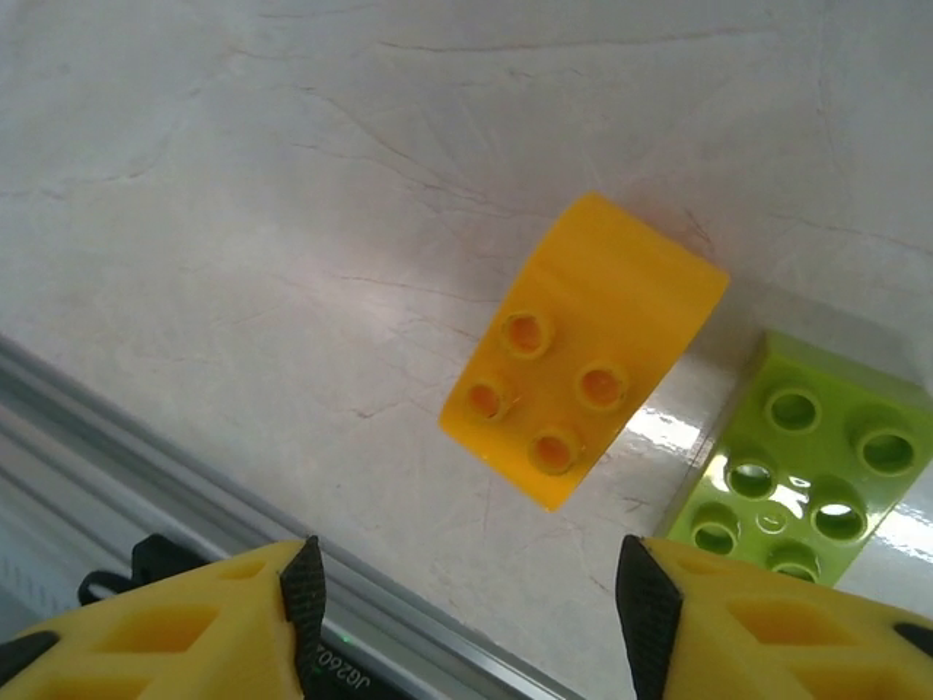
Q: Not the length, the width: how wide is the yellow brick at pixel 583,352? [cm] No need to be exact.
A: 3 cm
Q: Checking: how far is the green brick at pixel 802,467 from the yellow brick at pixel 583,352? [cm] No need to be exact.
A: 5 cm
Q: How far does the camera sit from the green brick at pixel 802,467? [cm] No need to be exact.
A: 11 cm
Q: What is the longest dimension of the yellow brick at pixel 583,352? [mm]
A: 56 mm
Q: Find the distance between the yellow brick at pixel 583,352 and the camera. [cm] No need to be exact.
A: 10 cm
